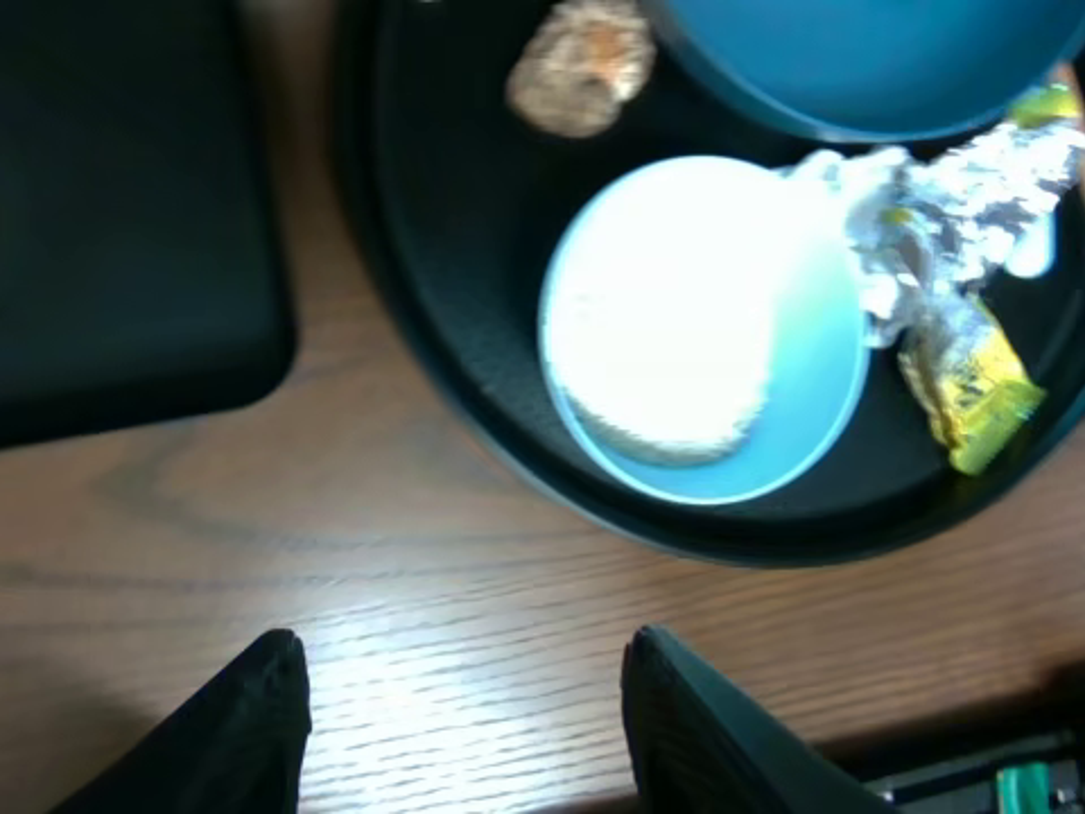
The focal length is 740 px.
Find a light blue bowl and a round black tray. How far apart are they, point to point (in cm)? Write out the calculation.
Light blue bowl: at (819, 351), depth: about 27.7 cm
Round black tray: at (469, 188), depth: about 28.5 cm
Offset in the image plane: about 14.7 cm
Depth offset = 28.5 - 27.7 = 0.8 cm
Total distance = sqrt(offset in the image plane^2 + depth offset^2) = sqrt(14.7^2 + 0.8^2) = 14.7 cm
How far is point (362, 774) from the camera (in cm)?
28.7
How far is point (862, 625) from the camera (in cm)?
31.8
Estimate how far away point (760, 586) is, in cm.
31.0
